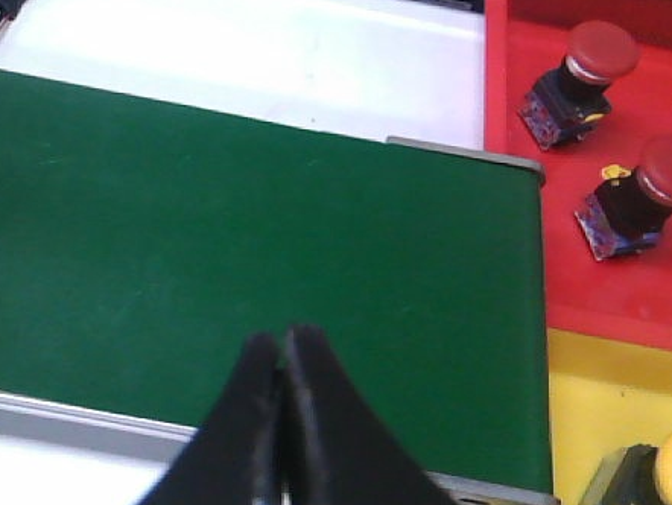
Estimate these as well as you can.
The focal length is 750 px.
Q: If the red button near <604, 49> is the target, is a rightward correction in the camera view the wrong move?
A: No
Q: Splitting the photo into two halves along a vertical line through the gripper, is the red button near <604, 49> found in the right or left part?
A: Right
